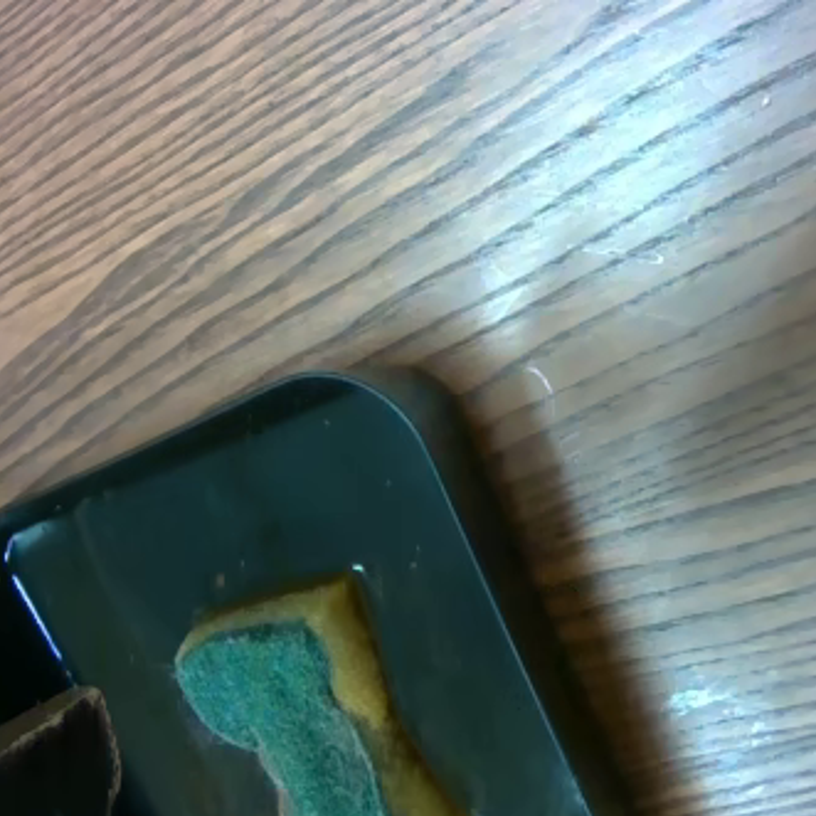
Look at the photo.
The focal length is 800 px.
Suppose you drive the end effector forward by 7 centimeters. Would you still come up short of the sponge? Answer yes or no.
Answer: Yes.
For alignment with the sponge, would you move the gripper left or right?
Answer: left
